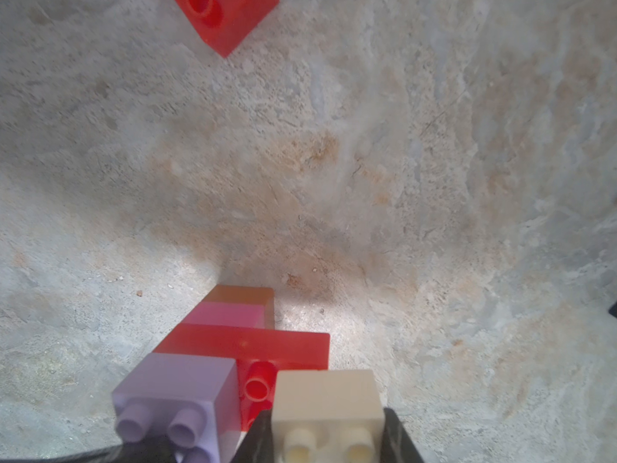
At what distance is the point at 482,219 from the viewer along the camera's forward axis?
0.136 m

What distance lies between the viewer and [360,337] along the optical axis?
0.158 m

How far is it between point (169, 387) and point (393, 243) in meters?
0.107

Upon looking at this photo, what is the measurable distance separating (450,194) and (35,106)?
198mm

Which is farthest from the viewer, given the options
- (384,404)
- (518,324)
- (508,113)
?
(384,404)

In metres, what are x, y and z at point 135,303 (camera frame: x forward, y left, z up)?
(0.169, 0.097, -0.038)

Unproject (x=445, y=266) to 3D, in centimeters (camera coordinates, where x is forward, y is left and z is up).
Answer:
(14.3, -6.9, -1.7)

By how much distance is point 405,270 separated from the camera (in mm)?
146

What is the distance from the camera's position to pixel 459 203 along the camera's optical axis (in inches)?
5.33

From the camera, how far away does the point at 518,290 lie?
0.141 metres

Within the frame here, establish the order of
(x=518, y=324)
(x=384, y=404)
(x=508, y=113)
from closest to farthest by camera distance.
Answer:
(x=508, y=113) < (x=518, y=324) < (x=384, y=404)

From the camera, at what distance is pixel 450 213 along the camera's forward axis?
0.449 feet

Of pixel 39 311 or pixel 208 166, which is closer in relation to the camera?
pixel 208 166

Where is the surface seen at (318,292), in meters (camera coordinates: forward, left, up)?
(0.154, -0.005, -0.031)

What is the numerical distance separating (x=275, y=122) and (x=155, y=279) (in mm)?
101

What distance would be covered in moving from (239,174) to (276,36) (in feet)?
0.186

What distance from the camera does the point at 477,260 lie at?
14.0cm

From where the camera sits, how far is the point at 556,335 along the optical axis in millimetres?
144

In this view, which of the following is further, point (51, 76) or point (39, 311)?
point (39, 311)

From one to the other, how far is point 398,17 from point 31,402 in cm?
29.6

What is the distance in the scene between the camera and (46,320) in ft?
0.587

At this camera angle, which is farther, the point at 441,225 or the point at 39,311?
the point at 39,311

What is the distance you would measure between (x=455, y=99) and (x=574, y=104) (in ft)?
0.159
